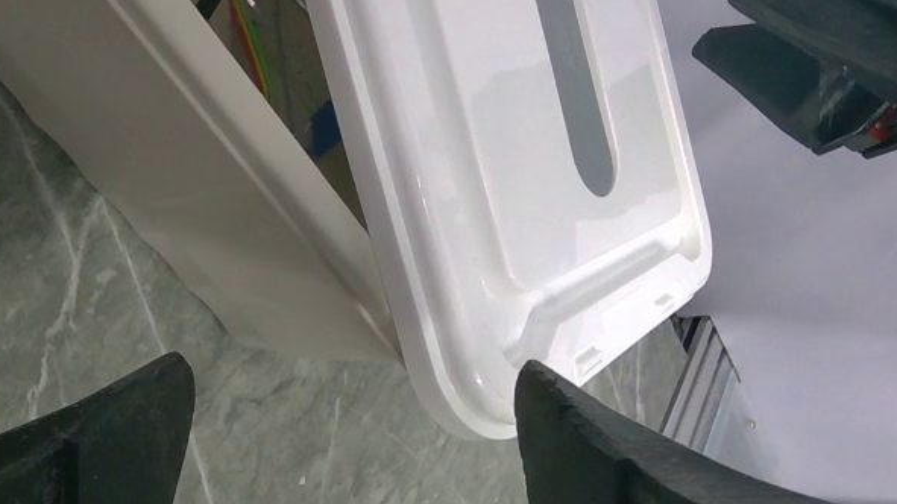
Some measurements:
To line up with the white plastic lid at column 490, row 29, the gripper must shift right.
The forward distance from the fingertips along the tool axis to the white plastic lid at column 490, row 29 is 0.113 m.
